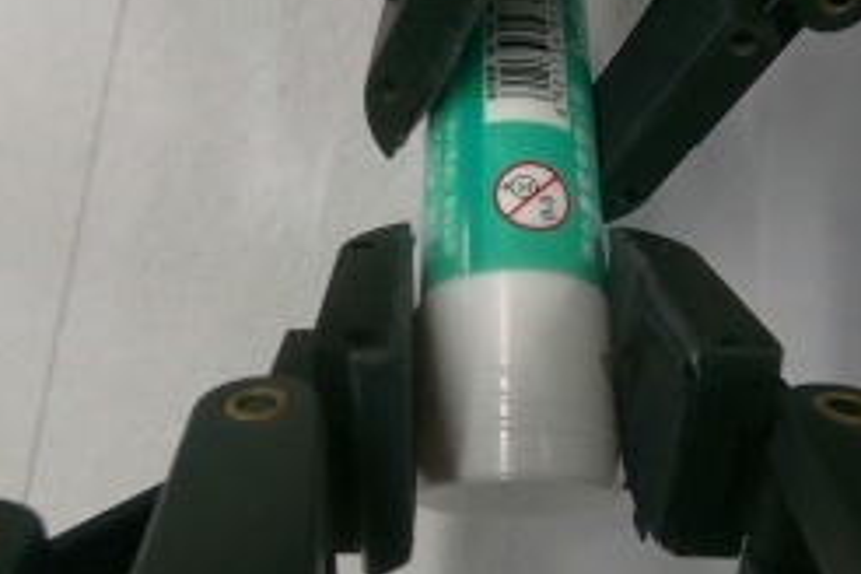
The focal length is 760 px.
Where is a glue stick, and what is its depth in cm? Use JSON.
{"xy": [516, 442], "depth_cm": 7.9}
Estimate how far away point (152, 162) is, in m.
0.154
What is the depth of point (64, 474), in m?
0.145
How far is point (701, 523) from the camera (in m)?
0.078
